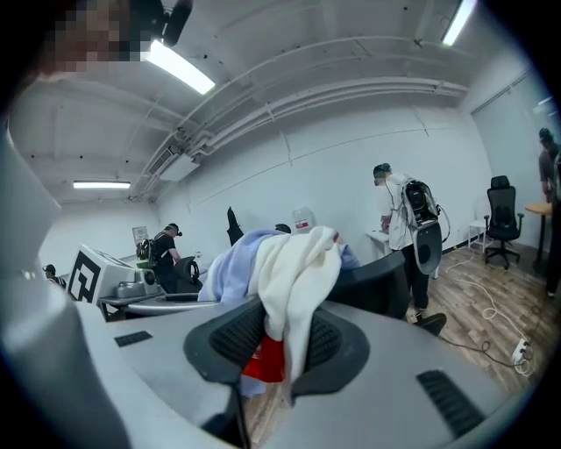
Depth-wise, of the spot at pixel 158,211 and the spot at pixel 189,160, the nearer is the spot at pixel 189,160.
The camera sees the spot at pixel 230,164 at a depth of 2.2 metres.
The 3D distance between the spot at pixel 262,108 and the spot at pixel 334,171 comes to 1.3 metres.
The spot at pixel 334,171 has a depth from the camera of 1.7 metres.
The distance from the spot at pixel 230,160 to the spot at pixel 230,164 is 0.1 metres.
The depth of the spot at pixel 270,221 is 2.1 metres.
